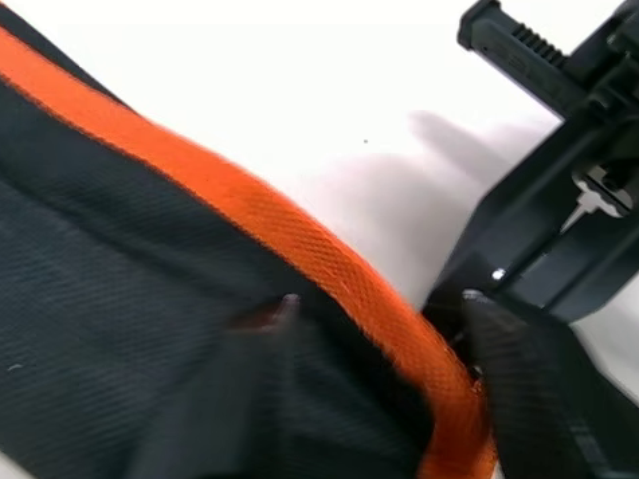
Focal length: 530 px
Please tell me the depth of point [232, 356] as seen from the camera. Approximately 7 cm.
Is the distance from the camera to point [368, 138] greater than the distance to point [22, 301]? Yes.
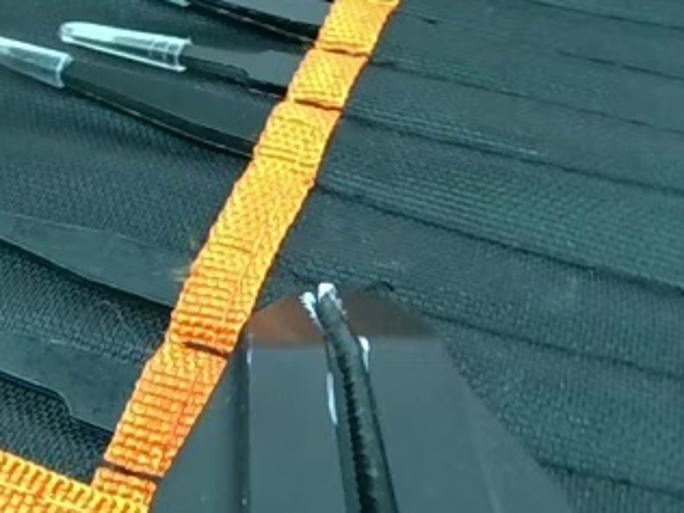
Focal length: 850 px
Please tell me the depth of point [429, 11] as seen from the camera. Approximately 15 cm.
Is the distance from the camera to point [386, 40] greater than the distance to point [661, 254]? Yes.
